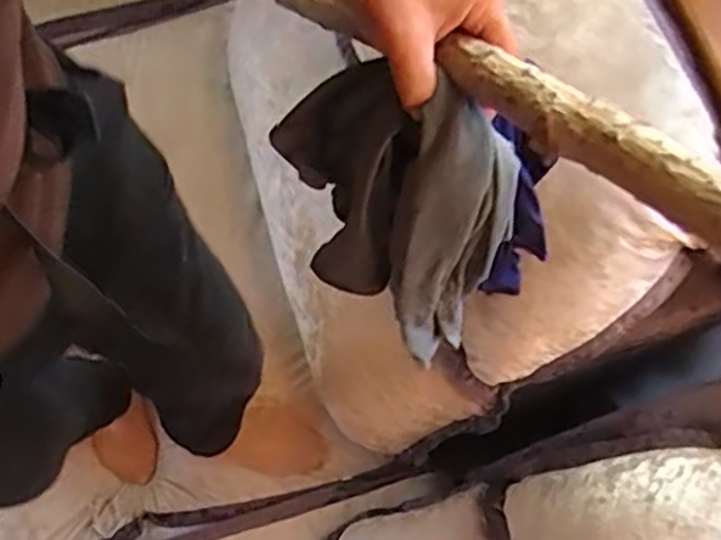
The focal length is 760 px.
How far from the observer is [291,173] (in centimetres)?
101.4

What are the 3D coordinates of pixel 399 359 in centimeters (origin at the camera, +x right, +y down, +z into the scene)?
(4.7, 10.8, 90.4)

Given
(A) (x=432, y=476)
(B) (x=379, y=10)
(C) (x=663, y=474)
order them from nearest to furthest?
(B) (x=379, y=10) < (C) (x=663, y=474) < (A) (x=432, y=476)

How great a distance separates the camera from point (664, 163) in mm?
319

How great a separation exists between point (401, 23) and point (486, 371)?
18.24 inches

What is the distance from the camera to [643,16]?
756mm

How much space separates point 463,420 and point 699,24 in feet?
1.614

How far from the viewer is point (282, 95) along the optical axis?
1083mm

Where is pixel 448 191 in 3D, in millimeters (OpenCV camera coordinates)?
(50, -44, 439)

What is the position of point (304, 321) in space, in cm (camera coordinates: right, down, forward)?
(-7.7, 7.3, 104.7)

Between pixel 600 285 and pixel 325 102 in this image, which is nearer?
pixel 325 102

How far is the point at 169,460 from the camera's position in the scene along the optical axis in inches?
45.39

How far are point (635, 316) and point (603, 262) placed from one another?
7.4 centimetres

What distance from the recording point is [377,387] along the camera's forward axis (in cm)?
93.9

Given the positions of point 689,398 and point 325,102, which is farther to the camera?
point 689,398

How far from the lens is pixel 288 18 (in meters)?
1.110

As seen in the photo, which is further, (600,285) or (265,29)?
(265,29)

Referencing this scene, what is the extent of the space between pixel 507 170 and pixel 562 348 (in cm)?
34.0

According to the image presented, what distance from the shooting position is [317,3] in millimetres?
513

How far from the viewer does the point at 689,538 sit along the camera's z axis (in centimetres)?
61.4

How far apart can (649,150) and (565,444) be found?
0.568 metres

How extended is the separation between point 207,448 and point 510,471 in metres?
0.425

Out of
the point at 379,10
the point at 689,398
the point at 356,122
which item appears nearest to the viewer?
the point at 379,10
